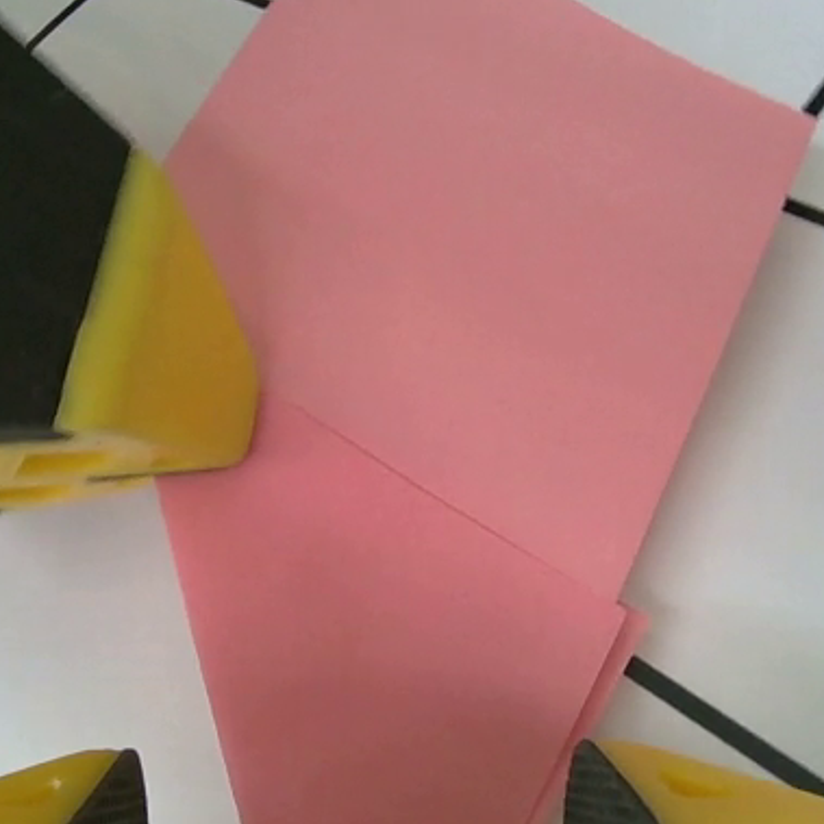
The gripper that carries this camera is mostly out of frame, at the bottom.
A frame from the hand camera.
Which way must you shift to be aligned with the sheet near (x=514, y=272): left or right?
Right.
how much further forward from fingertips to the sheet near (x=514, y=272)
8.2 centimetres.
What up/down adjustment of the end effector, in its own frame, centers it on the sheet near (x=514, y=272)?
Up by 3.7 centimetres.
